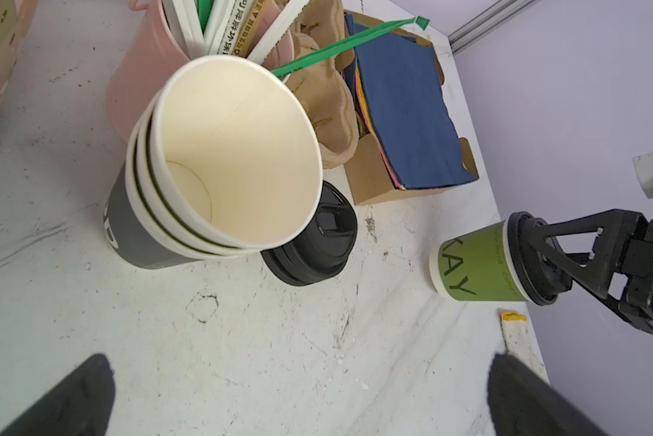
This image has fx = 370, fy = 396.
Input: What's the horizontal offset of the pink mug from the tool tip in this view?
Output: Left: 8.8 centimeters
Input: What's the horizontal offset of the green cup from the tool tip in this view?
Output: Right: 18.0 centimeters
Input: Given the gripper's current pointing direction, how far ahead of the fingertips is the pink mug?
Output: 15.8 centimeters
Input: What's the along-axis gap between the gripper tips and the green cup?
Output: 24.9 centimeters
